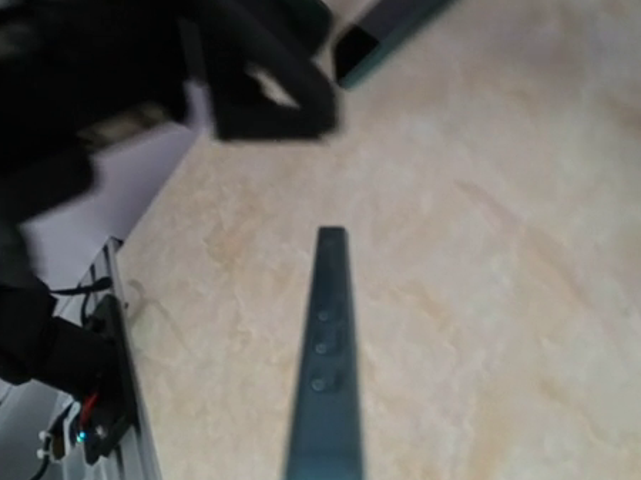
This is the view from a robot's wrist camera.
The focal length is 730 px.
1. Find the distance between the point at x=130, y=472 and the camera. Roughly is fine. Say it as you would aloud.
Fifty-five centimetres.
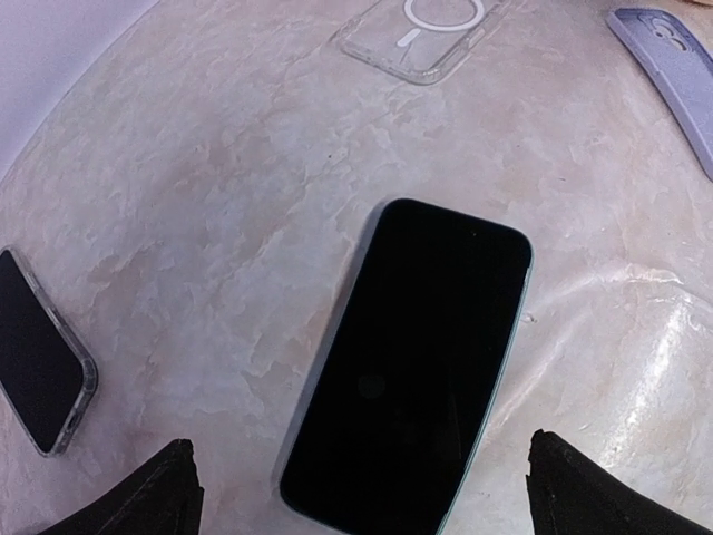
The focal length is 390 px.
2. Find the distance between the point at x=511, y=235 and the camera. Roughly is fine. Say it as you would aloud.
Sixteen centimetres.
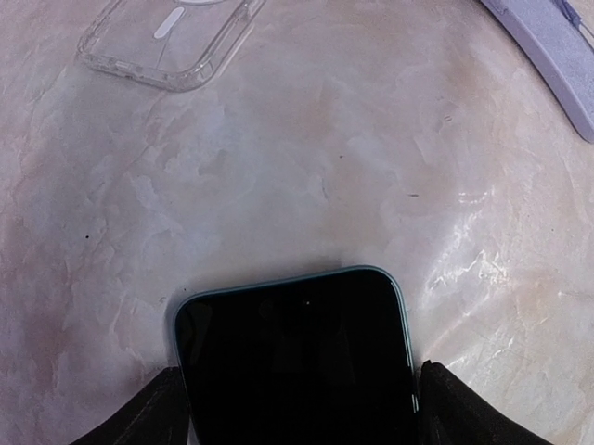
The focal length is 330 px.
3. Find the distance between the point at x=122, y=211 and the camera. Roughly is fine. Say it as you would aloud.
Eleven centimetres.
